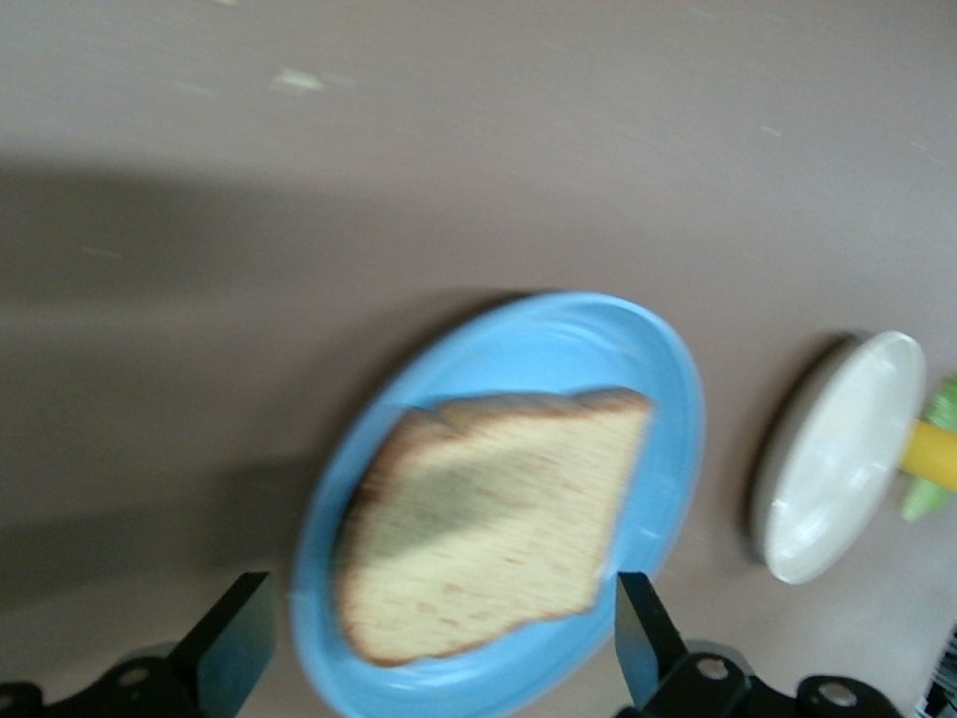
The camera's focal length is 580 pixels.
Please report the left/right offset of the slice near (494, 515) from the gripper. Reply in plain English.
Probably 1.5 centimetres to the right.
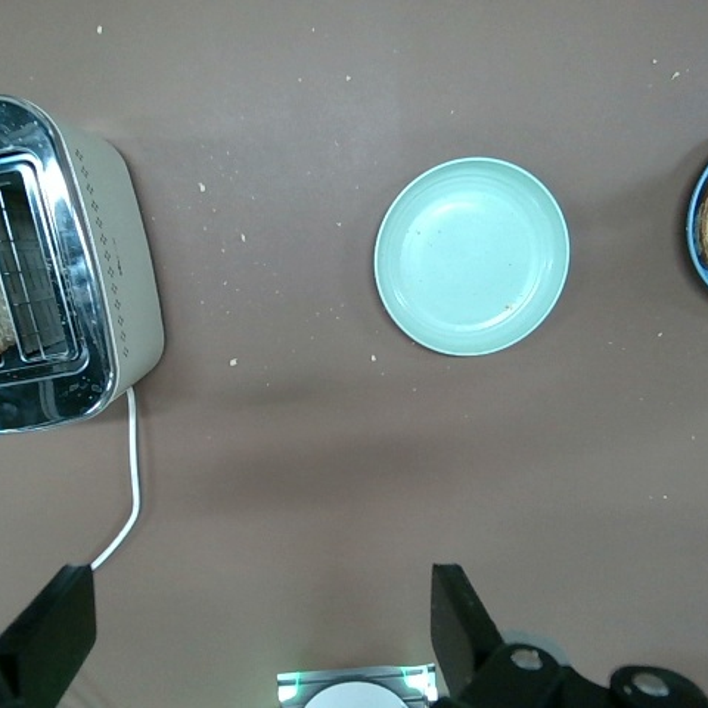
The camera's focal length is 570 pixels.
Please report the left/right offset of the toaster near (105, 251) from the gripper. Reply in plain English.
Probably 14.5 centimetres to the left.
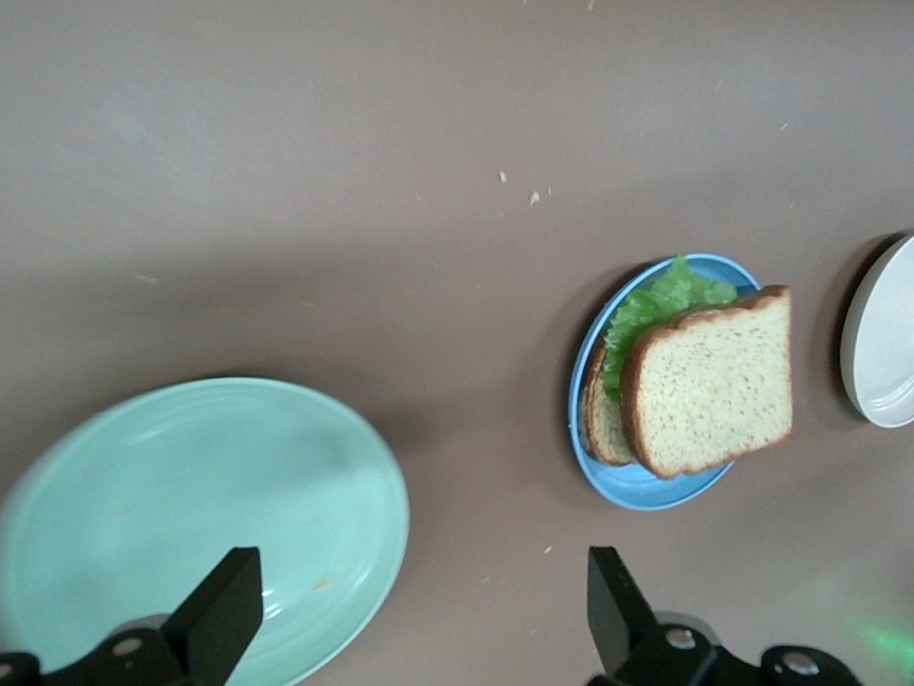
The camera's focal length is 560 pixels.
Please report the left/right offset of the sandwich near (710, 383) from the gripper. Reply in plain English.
Probably 17.9 centimetres to the right.
